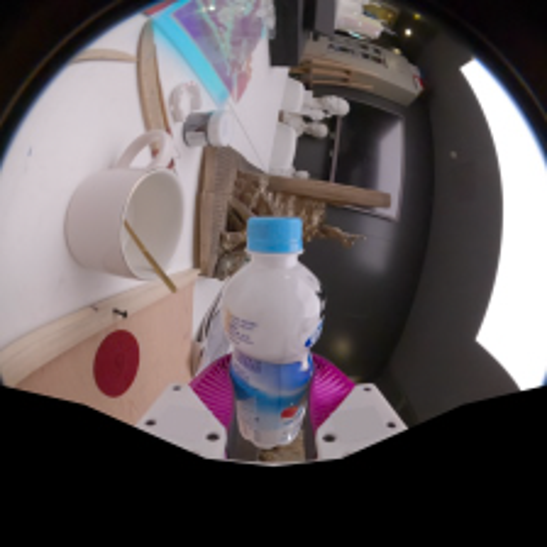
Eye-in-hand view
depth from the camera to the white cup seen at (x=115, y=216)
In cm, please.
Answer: Around 9.4 cm.
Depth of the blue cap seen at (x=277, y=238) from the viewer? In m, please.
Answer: It's 0.090 m away.
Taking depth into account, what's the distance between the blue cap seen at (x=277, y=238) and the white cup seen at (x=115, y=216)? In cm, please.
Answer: The distance is about 9.5 cm.
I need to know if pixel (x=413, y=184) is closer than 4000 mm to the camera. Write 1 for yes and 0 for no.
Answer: 1
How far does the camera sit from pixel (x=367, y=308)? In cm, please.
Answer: 254.0 cm.
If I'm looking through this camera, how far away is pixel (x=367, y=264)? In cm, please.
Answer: About 242.1 cm from the camera.
